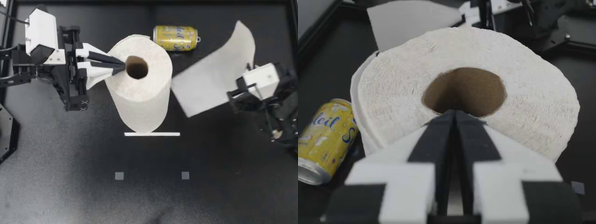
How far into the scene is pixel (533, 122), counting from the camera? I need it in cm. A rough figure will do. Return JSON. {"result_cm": 12}
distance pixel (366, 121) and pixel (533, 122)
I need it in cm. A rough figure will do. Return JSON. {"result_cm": 7}
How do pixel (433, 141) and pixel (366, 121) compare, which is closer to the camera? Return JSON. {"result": "pixel (433, 141)"}
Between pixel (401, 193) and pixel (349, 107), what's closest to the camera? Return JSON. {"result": "pixel (401, 193)"}
